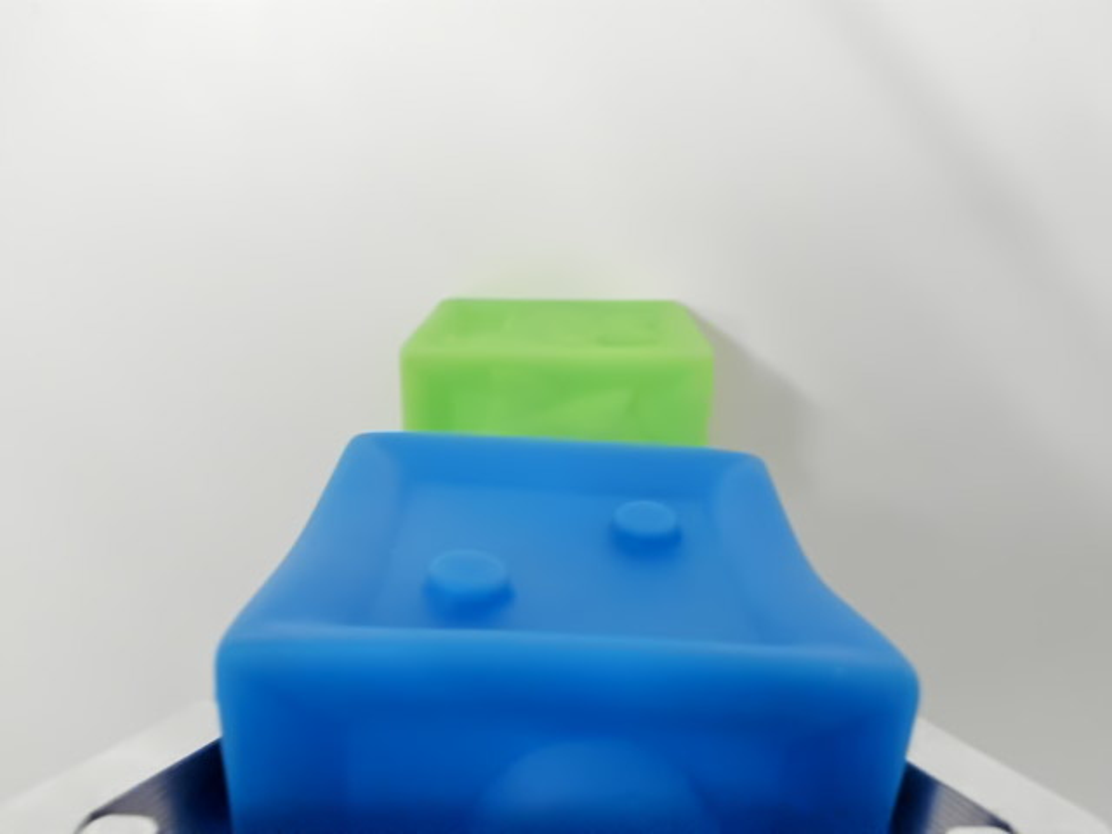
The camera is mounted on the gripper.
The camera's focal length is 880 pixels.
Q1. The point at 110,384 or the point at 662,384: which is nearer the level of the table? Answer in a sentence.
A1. Of the point at 110,384 and the point at 662,384, the point at 110,384 is lower.

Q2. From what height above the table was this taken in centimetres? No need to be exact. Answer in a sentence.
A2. The lens's height over the table is 20 centimeters.

